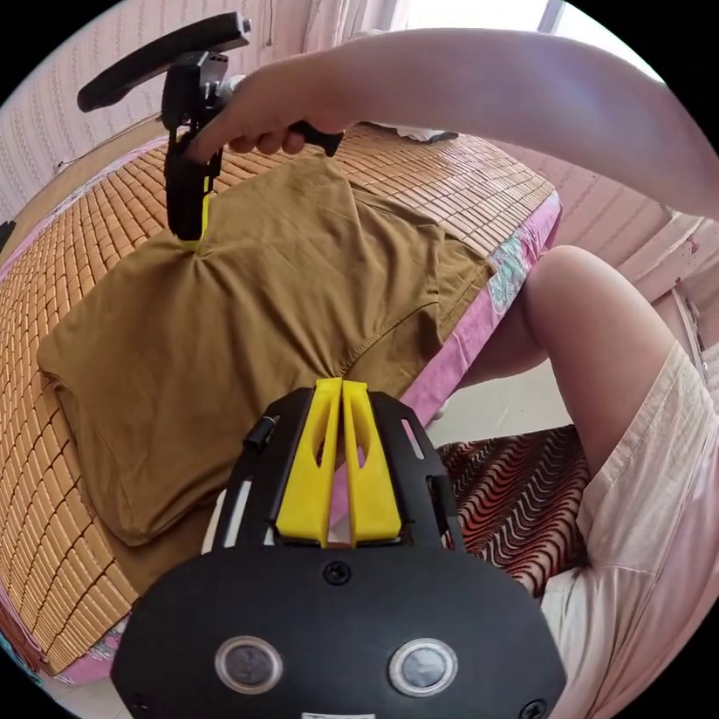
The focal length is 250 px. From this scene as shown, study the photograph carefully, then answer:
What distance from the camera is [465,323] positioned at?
9.65 inches

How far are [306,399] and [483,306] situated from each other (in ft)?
0.82

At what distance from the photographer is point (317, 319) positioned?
19.8 cm

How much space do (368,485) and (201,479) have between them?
5.27 inches

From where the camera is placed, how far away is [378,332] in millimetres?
202

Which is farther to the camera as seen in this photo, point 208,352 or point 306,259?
point 306,259

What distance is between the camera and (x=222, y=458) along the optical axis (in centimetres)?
14.2

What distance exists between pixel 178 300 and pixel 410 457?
22.6 centimetres

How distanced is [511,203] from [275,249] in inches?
18.90

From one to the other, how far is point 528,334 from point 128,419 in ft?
1.70

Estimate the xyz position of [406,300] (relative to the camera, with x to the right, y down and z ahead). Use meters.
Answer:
(0.042, -0.054, 0.220)

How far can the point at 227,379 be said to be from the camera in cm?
16.5

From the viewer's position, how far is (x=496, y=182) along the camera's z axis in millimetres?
432

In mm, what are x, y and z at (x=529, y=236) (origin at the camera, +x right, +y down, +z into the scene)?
(310, -230, 360)

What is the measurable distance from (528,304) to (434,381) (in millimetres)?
255

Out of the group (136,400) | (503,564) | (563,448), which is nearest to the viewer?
(136,400)

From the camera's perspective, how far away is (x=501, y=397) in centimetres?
86.1

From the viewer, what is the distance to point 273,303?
19.9 cm

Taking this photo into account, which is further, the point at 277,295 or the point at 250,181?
the point at 250,181

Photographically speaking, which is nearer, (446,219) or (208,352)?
(208,352)

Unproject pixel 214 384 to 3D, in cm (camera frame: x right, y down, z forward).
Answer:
(-10.7, 1.7, 16.1)

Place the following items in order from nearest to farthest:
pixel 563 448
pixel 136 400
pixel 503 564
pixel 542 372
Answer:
1. pixel 136 400
2. pixel 503 564
3. pixel 563 448
4. pixel 542 372

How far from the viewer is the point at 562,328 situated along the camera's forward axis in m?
0.27
